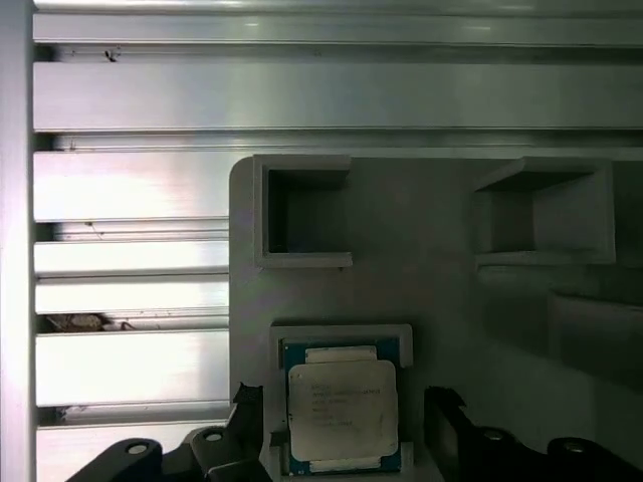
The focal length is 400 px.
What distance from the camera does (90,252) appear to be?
173 mm

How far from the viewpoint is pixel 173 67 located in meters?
0.177

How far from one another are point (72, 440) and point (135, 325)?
0.055m

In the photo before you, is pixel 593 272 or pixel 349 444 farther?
pixel 593 272

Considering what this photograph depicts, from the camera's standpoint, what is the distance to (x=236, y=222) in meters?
0.171

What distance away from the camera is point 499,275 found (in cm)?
17.5

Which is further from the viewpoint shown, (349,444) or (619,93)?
(619,93)

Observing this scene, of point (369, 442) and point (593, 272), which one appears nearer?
point (369, 442)

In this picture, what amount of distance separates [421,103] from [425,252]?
0.069 meters

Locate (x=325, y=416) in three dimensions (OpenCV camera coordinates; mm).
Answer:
(2, 66, 156)

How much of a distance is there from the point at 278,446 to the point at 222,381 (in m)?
0.037

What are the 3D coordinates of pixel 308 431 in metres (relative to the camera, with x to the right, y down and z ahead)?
(-0.004, 0.072, 0.155)

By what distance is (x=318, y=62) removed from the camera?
18.1 centimetres

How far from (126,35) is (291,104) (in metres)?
0.080

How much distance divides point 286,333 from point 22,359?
116mm

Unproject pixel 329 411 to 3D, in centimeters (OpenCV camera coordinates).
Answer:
(0.4, 6.5, 15.6)

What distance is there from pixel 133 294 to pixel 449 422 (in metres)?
0.137

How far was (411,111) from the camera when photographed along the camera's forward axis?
0.596 feet

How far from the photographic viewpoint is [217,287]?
17.5 cm

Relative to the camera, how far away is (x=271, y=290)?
170 mm

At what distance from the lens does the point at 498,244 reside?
175mm
